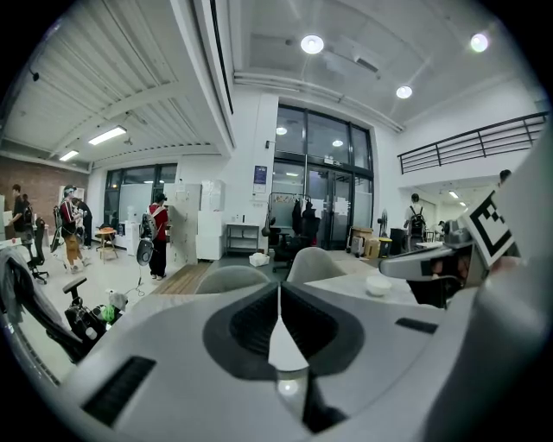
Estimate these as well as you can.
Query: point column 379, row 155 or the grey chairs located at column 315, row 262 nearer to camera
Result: The grey chairs located at column 315, row 262 is closer.
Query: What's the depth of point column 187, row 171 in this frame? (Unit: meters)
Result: Close to 2.663 m.
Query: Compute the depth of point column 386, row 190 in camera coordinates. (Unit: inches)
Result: Looks like 141.0 in.
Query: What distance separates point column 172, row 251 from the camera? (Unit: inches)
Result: Around 90.4 in.
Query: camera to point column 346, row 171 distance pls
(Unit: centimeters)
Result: Its depth is about 365.6 cm.
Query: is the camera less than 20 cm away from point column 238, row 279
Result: no
